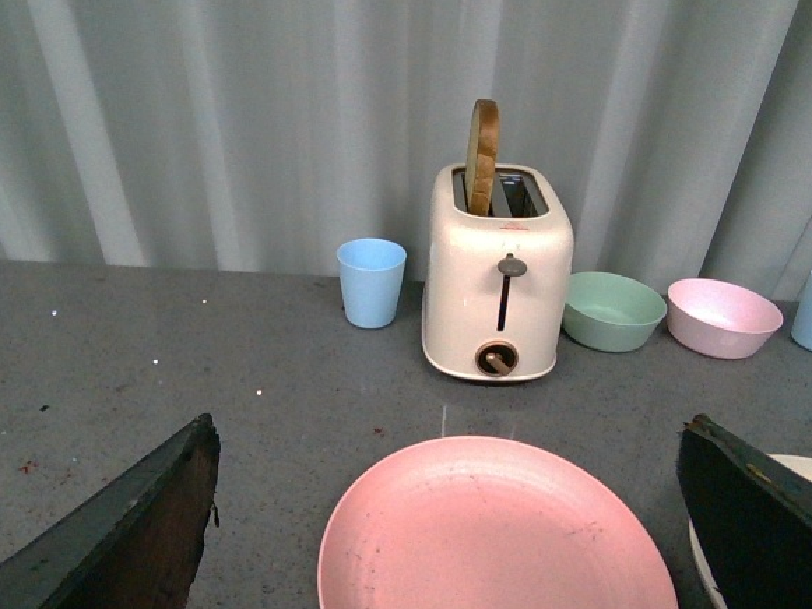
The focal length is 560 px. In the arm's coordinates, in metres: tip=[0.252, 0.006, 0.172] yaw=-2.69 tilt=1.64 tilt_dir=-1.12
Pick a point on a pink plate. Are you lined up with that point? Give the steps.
Pink plate: at (495, 548)
Where the gripper would land if it went straight down: below the image
Error right in the image ≈ 0.070 m
Error up in the image ≈ 0.205 m
Image right, in the arm's axes = (cos(yaw), sin(yaw)) = (cos(-2.69), sin(-2.69)) = (-0.900, -0.436)
Image up, in the arm's axes = (-sin(yaw), cos(yaw)) = (0.436, -0.900)
Move = error right × image right + error up × image up = 0.070 × (-0.900, -0.436) + 0.205 × (0.436, -0.900) = (0.026, -0.215) m
Target = tip + move = (0.252, 0.006) + (0.026, -0.215) = (0.278, -0.209) m
Distance to move = √(0.026² + (-0.215)²) = 0.217 m
Lined up (within 0.02 m)? 0.217 ≥ 0.02, so no
